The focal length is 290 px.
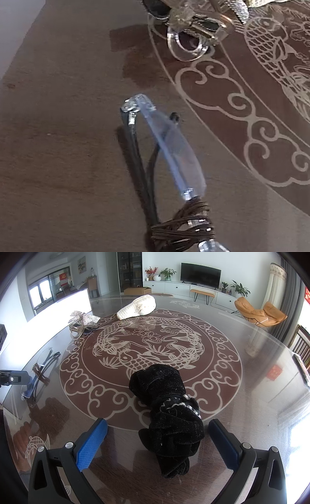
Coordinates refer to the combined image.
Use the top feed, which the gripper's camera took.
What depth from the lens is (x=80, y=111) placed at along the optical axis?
0.17 m

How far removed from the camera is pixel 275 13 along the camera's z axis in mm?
293

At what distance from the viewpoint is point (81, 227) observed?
134mm

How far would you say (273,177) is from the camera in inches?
6.80

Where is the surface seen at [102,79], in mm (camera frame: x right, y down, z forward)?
(-34, -30, 185)

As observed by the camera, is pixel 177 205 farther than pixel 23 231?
Yes

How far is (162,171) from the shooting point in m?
0.16

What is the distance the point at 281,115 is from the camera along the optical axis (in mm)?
204

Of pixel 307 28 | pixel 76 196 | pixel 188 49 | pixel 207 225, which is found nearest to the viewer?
pixel 207 225

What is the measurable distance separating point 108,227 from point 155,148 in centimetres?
5.2

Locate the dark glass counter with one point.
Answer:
[28,142]

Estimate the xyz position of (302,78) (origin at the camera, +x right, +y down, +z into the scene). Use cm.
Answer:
(13.0, -4.7, 23.8)

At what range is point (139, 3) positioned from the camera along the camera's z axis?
0.24 meters

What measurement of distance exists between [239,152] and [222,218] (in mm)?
45

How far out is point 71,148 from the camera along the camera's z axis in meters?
0.15

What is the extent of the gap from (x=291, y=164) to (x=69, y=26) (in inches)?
7.37

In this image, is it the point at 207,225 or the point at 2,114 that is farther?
the point at 2,114

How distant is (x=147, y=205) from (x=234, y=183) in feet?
0.18
